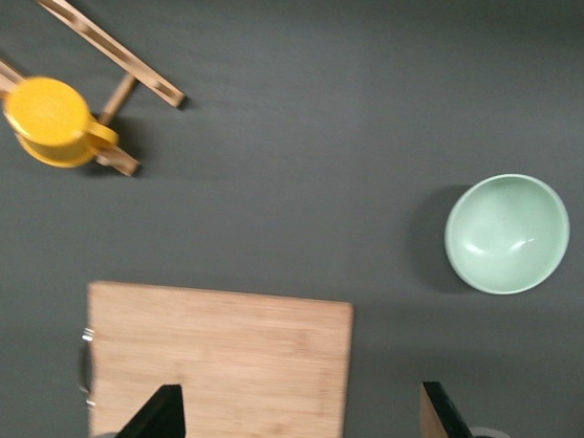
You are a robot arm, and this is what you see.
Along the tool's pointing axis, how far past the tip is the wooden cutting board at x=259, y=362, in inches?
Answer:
Around 13.7 in
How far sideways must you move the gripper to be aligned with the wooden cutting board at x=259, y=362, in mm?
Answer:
80 mm to the left
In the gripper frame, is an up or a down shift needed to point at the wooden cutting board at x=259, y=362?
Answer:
Down
